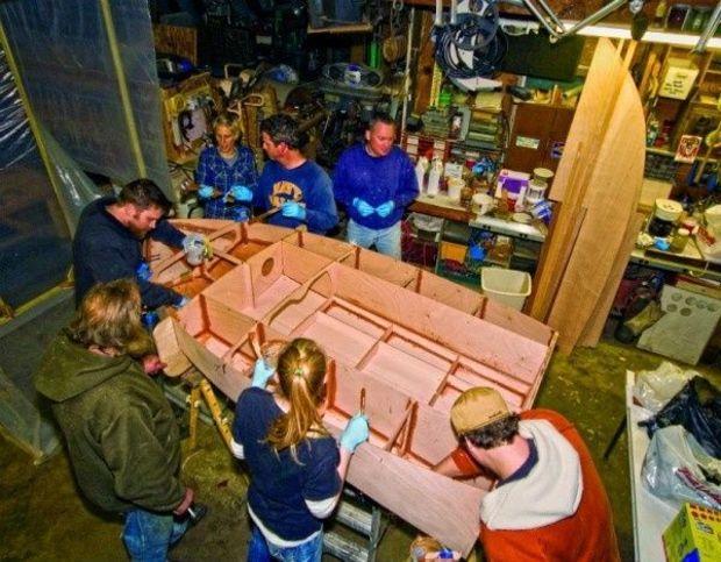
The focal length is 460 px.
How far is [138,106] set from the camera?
3949mm

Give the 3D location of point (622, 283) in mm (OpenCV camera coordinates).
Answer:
(2969, 26, 5230)

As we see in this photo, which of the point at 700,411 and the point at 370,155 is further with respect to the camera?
the point at 370,155

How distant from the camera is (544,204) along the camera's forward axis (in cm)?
541

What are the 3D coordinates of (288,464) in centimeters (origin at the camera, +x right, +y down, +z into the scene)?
(-31, 81, 203)

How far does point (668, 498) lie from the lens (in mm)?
2664

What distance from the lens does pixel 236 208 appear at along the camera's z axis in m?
4.85

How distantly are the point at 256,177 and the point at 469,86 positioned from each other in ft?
9.22

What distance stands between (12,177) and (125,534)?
3.05 metres

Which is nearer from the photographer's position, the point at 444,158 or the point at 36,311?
the point at 36,311

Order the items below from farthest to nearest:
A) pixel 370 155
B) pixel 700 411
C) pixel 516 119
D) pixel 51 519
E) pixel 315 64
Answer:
pixel 315 64 > pixel 516 119 > pixel 370 155 > pixel 51 519 > pixel 700 411

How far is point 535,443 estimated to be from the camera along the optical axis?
2.02m

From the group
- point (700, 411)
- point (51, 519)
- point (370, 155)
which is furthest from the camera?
point (370, 155)

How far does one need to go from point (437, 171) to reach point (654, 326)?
9.73 feet

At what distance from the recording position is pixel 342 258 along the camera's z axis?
3934 mm

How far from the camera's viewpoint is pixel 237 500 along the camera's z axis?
12.1 ft

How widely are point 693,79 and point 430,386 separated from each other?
13.5ft

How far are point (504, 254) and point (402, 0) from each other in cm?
296

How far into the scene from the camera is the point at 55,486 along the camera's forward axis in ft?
12.2

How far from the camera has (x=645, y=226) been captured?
16.3 feet

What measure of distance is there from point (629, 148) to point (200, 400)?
4.29m

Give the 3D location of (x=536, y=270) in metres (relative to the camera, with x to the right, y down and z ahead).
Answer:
(1.91, -0.11, 5.01)

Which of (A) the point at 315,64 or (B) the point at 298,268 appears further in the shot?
(A) the point at 315,64
